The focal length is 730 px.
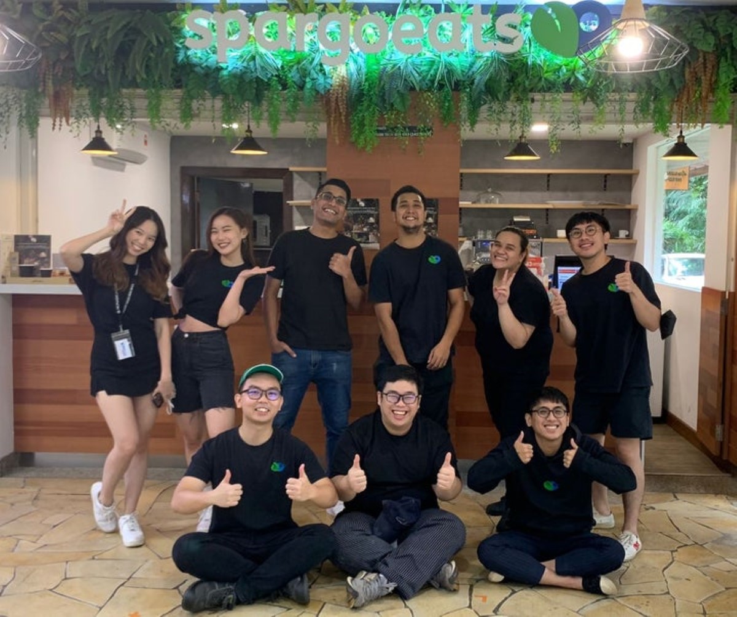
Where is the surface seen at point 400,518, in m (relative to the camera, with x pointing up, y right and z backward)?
(-0.81, 0.13, -2.83)

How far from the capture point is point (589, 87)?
12.5 ft

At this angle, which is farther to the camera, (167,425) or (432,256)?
(167,425)

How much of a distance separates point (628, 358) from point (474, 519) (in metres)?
1.11

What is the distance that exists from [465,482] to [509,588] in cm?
134

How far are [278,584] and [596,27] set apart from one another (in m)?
2.91

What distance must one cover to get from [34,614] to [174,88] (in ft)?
8.72

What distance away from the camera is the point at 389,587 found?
2.69 meters

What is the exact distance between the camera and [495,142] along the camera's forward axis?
26.7 feet

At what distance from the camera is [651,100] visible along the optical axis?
3822mm

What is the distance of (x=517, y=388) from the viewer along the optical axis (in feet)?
11.1

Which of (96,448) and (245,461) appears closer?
(245,461)

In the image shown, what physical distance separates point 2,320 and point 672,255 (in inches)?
207

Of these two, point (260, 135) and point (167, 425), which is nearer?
point (167, 425)

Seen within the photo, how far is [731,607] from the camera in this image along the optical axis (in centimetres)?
269

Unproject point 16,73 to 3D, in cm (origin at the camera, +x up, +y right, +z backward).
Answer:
(123, -185, -384)

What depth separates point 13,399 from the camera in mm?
4289

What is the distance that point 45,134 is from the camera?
631 cm

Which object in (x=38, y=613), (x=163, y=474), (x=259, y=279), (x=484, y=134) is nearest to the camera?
(x=38, y=613)

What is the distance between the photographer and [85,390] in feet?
14.0

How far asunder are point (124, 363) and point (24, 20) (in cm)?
198

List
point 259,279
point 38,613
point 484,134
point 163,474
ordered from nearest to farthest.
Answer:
point 38,613 < point 259,279 < point 163,474 < point 484,134

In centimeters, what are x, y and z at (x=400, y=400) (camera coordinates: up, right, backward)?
(-36, 12, -282)
